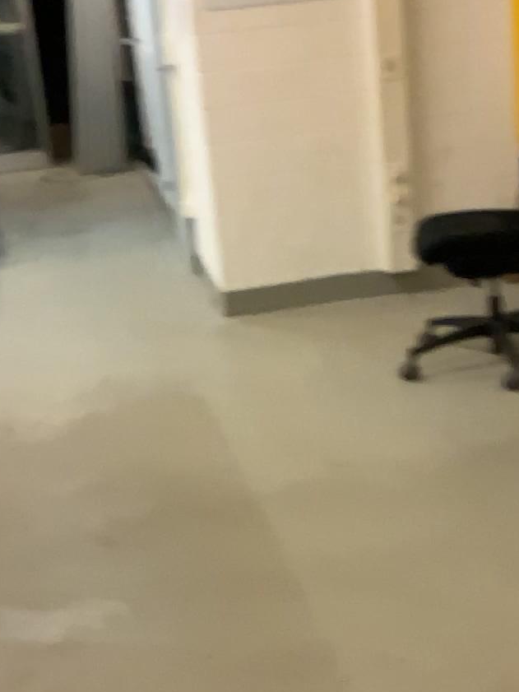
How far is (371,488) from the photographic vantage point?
3.75 metres

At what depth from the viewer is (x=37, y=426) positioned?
4.52m

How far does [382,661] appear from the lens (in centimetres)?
282

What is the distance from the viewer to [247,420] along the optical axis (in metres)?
4.42

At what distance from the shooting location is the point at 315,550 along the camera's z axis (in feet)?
11.1

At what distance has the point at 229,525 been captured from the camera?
11.8 ft
